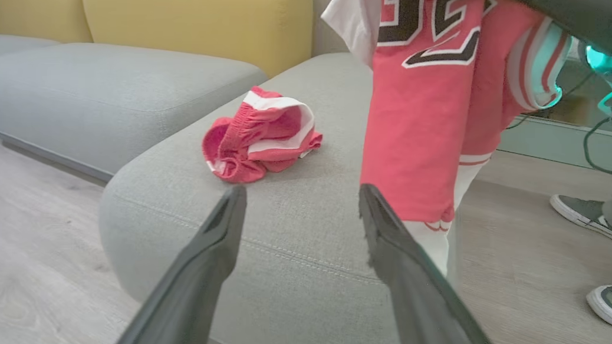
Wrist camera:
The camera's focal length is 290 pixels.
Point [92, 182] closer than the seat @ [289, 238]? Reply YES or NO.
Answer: NO
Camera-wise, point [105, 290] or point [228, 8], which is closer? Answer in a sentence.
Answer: Point [105, 290] sits closer.
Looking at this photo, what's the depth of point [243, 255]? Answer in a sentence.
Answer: The depth is 379 millimeters.
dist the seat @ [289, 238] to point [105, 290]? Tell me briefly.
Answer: approx 580 millimeters
